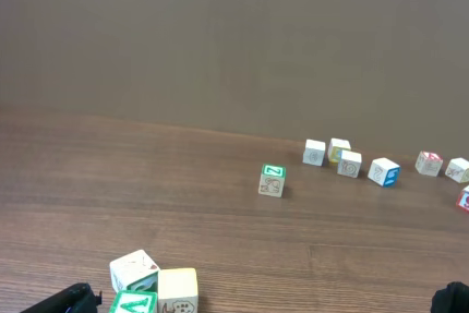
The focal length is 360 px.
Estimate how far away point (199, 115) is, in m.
0.606
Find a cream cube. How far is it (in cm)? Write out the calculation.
Pixel: (177, 280)
Endpoints: (158, 296), (197, 296)
Apparent span = 197 - 158 = 39 px
Actual span ≈ 2.9 cm
Distance = focal length · actual span / apparent span = 360 · 2.9 / 39 = 26.8 cm
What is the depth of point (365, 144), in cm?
64.0
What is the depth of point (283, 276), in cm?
34.1
